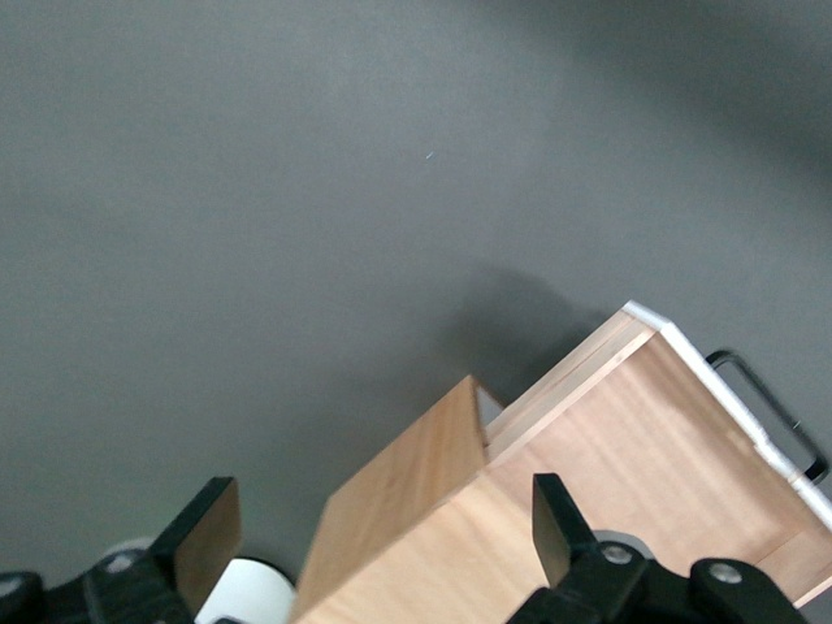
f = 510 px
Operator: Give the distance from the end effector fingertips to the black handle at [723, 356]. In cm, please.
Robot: ~38.8cm
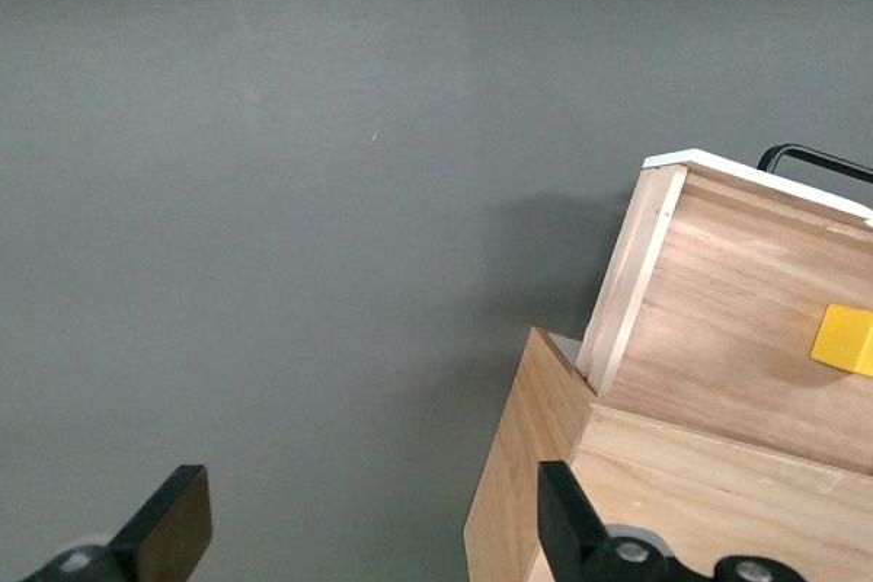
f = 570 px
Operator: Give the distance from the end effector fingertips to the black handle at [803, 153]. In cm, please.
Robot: ~43.8cm
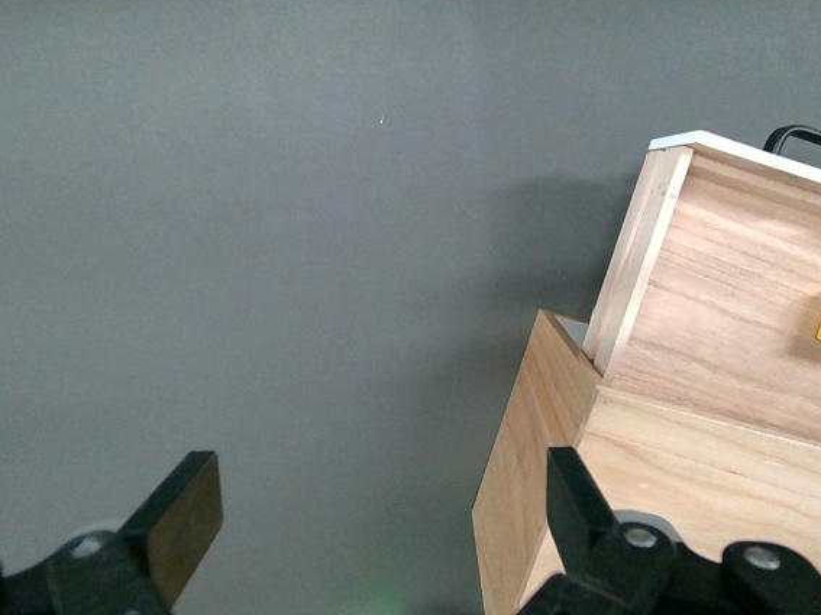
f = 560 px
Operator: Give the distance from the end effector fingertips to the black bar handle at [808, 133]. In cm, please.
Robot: ~43.3cm
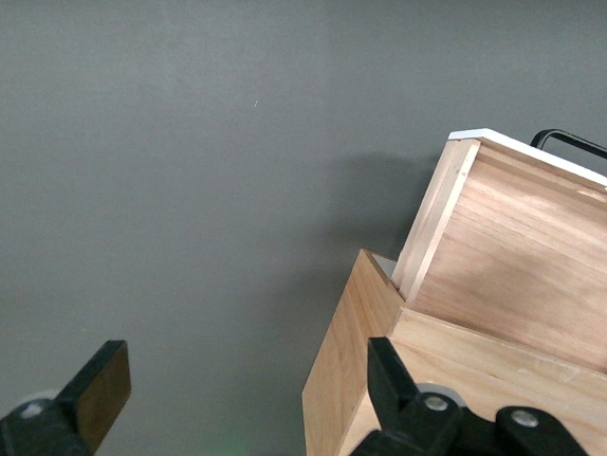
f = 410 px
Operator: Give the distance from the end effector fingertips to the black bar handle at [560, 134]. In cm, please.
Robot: ~42.9cm
